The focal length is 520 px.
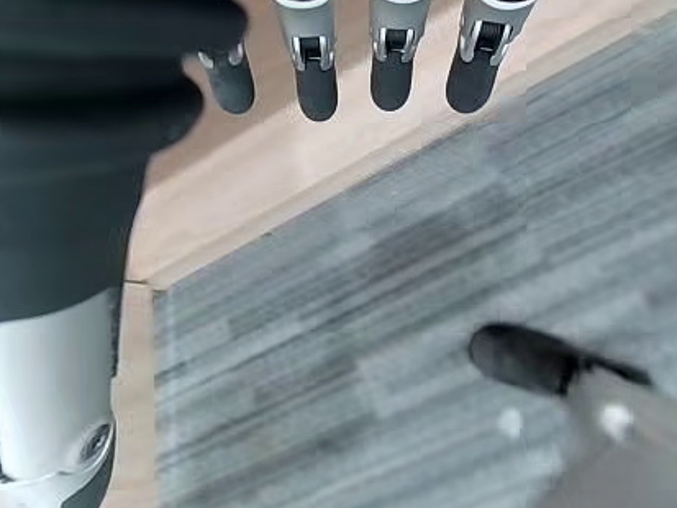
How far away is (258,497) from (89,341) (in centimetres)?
65.7

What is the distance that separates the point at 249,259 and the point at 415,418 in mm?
287

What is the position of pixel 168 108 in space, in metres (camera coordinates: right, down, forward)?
(-0.020, -0.017, 0.059)

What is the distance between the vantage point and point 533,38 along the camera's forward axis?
57.1 centimetres

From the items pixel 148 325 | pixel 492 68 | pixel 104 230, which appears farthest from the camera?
pixel 148 325

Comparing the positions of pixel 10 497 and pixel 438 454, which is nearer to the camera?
pixel 10 497

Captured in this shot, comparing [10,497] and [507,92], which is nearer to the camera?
[10,497]

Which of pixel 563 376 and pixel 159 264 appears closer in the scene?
pixel 563 376

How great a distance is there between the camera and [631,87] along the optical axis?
60.4cm

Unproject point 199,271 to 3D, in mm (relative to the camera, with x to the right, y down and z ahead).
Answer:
(-197, 24, 716)

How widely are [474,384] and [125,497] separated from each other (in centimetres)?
40.8

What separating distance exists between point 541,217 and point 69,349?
0.61 meters

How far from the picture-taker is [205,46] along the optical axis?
6.0 centimetres

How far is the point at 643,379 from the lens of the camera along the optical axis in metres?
0.57

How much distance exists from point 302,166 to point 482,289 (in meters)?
0.26

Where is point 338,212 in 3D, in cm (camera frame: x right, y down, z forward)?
(-0.1, -5.5, 67.4)

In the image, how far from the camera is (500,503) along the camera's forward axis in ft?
1.92

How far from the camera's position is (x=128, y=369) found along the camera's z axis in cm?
60.2

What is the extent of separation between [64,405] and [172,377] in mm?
681

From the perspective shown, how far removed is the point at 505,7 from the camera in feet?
0.44

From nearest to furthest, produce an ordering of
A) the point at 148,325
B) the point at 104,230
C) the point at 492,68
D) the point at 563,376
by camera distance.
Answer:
the point at 104,230
the point at 492,68
the point at 563,376
the point at 148,325

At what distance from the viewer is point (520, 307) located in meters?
0.60

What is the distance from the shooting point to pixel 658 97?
0.60m
